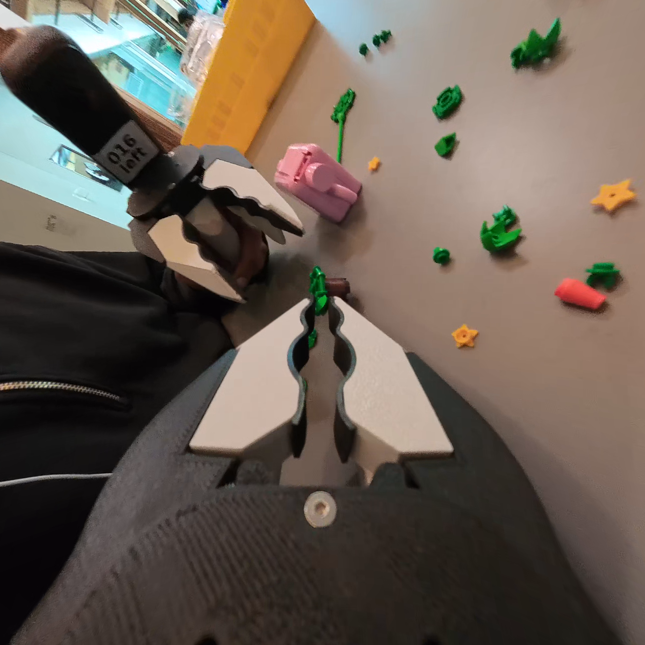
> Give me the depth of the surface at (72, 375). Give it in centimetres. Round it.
Approximately 23 centimetres
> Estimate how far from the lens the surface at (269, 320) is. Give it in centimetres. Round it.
Approximately 26 centimetres
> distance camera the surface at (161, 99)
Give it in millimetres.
Approximately 4894 millimetres
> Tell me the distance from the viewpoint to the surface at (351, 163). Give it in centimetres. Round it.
Approximately 22 centimetres
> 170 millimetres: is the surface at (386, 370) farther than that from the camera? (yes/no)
No
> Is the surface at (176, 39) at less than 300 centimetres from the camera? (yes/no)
No
